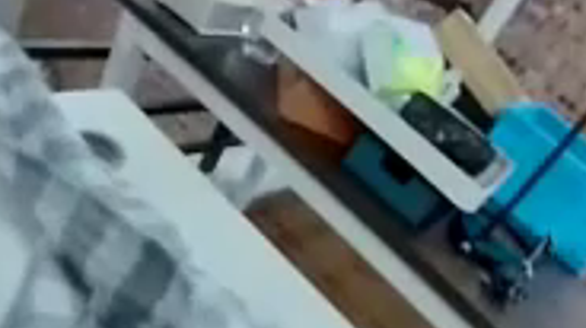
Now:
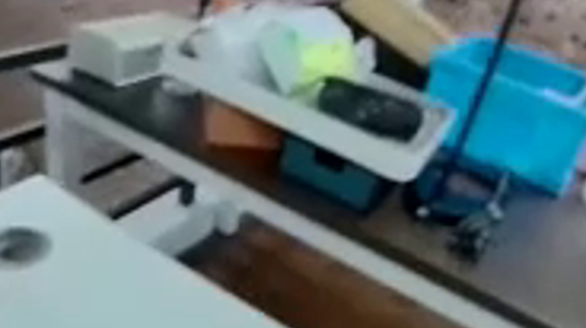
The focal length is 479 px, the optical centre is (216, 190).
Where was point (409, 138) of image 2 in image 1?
[475, 175]
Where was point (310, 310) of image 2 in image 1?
hidden
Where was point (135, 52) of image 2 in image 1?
[228, 6]
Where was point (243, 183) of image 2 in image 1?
[301, 163]
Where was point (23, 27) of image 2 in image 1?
out of view
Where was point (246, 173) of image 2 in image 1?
[308, 155]
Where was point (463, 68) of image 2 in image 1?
[528, 128]
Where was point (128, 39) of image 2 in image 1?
out of view
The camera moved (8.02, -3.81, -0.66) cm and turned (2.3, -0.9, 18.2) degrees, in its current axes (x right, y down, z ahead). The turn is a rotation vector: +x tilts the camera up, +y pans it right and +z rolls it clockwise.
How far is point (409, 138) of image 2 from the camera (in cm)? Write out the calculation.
Same point in image 1: (475, 175)
Lens distortion: too large to triangulate
Estimated depth ~ 57.0 cm
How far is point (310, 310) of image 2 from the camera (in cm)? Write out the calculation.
Same point in image 1: hidden, so can't triangulate
Estimated depth ~ 154.5 cm
